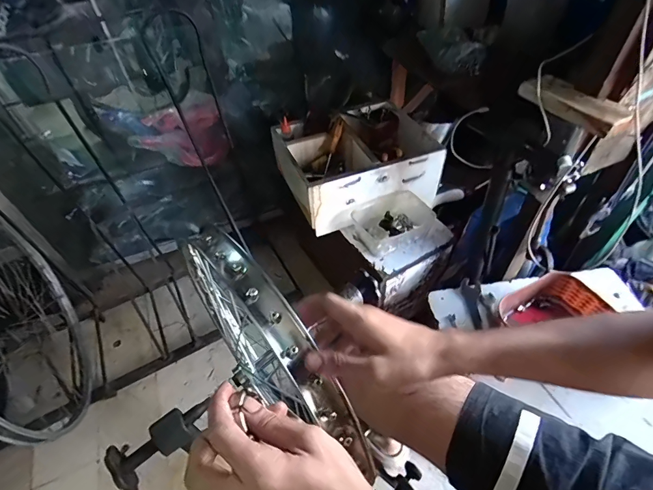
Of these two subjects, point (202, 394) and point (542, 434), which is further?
point (202, 394)

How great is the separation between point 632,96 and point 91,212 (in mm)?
1466

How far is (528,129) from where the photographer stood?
0.616 metres

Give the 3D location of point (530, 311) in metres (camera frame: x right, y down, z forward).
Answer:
(0.452, 0.147, 0.810)

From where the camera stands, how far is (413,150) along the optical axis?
1.008 metres

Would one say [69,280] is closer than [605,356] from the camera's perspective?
No

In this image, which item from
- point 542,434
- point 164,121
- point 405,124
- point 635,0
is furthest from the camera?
point 164,121

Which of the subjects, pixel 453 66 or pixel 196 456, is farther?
pixel 453 66

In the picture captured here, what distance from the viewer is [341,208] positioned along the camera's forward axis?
2.876 ft

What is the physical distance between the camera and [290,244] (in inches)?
48.58

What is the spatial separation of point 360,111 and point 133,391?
0.985 metres

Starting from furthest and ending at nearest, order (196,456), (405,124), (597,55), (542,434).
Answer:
(405,124)
(597,55)
(542,434)
(196,456)

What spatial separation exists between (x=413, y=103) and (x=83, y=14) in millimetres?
1110

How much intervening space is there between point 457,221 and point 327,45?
0.960 m

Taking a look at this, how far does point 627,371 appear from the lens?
12.44 inches

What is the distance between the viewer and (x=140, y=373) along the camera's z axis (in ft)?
3.267

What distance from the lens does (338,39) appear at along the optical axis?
5.103 feet

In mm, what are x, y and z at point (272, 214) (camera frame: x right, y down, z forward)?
(-180, -102, 1224)

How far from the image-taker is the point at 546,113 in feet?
1.868

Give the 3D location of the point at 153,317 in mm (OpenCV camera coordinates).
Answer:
(-521, 216, 1106)

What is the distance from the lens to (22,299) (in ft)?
2.867

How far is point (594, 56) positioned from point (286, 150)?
0.642 m

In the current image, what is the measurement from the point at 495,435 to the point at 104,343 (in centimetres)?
107.2
